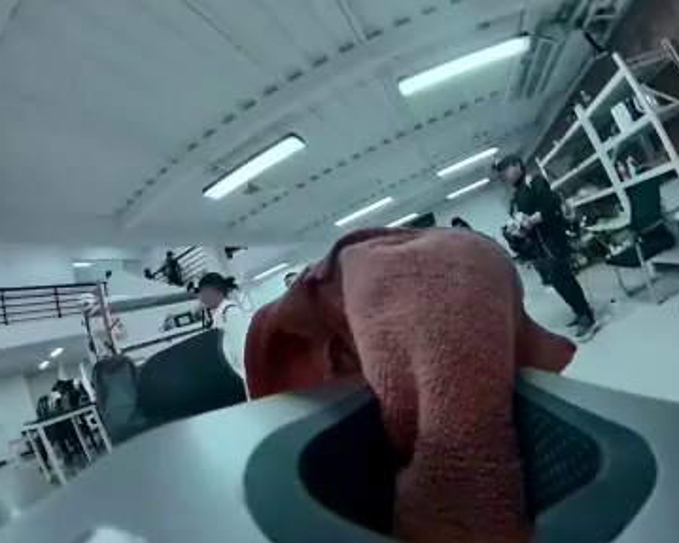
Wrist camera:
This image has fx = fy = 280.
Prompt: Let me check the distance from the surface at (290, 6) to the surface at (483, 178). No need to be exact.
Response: 4.3 meters

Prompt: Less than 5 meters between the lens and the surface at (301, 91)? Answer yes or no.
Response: yes

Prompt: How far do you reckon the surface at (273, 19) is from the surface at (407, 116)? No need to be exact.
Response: 2.2 meters

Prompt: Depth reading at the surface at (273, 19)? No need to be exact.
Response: 1.6 meters

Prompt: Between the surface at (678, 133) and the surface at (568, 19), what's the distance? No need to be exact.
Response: 1.7 meters

